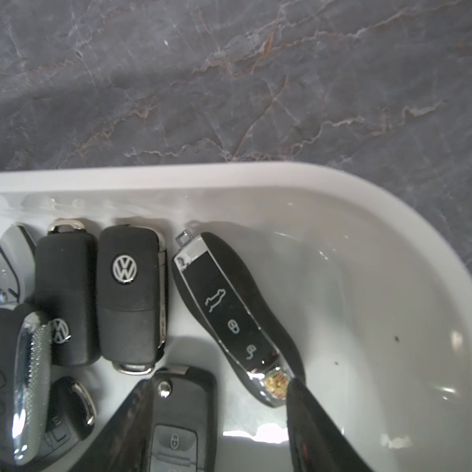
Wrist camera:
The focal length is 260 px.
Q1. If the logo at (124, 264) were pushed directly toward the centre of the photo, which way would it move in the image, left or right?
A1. right

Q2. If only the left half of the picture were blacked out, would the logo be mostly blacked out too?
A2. yes

